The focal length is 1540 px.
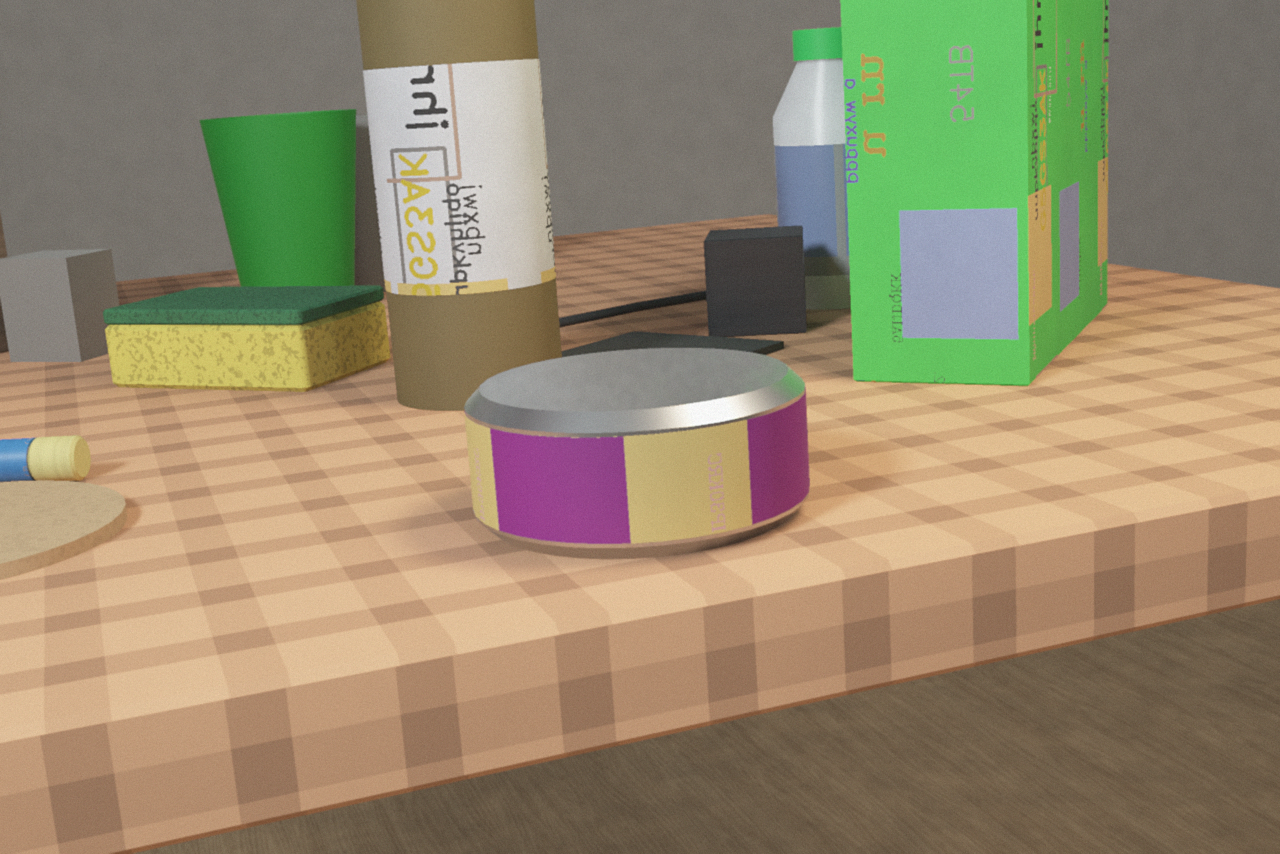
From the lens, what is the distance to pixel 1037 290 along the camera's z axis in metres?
0.509

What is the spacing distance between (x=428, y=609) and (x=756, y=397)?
90mm

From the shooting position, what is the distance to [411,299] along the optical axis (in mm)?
522

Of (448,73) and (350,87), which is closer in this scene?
(448,73)

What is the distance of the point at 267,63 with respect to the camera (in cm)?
391.4

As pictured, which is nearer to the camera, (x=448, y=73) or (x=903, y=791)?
(x=448, y=73)

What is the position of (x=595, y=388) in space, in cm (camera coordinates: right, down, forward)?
(-1.1, -0.9, 37.2)

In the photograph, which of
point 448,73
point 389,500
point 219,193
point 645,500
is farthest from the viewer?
point 219,193

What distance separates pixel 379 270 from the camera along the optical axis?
84.0cm

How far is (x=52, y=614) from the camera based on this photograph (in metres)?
0.342

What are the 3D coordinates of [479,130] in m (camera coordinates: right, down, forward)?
(-0.053, -0.097, 0.505)

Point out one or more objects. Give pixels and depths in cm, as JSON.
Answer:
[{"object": "can", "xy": [638, 452], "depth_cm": 34.4}, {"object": "block", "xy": [57, 304], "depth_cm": 67.5}]

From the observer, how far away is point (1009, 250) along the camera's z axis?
49.6 centimetres

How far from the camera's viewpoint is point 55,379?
639mm

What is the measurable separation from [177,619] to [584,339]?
13.19 inches

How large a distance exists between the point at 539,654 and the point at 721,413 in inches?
2.83

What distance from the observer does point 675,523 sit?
349 mm

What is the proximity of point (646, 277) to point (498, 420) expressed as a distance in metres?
0.480
